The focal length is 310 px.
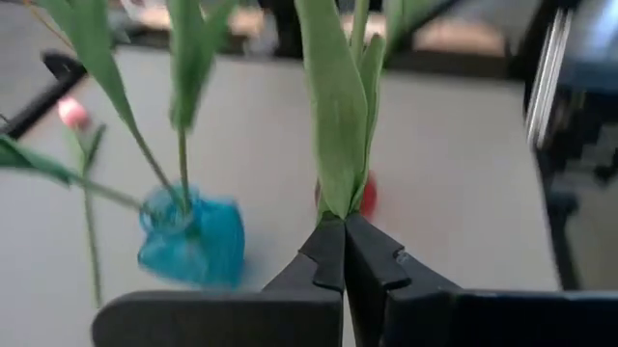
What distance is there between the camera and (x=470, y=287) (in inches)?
11.99

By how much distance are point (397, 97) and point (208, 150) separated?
0.29 meters

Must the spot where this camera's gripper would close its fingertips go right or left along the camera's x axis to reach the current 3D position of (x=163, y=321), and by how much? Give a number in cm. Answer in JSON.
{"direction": "left", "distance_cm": 2.6}

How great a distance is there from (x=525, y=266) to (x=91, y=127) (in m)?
0.60

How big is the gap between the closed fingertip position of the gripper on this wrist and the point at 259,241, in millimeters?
253

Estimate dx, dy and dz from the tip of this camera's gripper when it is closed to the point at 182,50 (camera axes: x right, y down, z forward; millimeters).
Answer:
(-71, -78, 37)

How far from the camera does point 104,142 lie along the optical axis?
454 millimetres

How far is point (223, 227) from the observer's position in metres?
0.26

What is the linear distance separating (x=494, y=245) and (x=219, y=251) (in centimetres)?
27.9

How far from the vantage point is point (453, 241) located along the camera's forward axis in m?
0.33

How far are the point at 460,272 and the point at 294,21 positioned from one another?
421mm

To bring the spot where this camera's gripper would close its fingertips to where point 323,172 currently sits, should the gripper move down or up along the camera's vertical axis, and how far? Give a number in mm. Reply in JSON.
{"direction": "up", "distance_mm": 21}

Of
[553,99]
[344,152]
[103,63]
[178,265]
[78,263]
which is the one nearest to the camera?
[344,152]

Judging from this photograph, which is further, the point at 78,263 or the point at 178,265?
the point at 78,263

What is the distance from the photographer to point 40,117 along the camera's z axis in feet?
1.62

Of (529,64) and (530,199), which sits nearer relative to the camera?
(530,199)

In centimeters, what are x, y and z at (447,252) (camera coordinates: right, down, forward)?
(14.3, 8.0, 32.8)

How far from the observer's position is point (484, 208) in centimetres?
35.6

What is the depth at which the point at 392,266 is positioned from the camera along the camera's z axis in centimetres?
6.7

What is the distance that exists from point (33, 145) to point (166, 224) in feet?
1.27

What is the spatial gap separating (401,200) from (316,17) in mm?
301

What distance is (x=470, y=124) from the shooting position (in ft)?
1.44

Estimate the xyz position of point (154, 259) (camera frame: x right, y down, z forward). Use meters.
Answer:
(-0.121, 0.065, 0.241)

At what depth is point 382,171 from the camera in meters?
0.40

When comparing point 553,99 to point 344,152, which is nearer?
point 344,152

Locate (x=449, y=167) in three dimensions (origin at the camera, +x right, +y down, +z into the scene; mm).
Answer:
(175, -12, 396)

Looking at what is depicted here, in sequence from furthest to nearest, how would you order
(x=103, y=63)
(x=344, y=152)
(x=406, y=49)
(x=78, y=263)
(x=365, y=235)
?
(x=406, y=49) > (x=78, y=263) > (x=103, y=63) > (x=344, y=152) > (x=365, y=235)
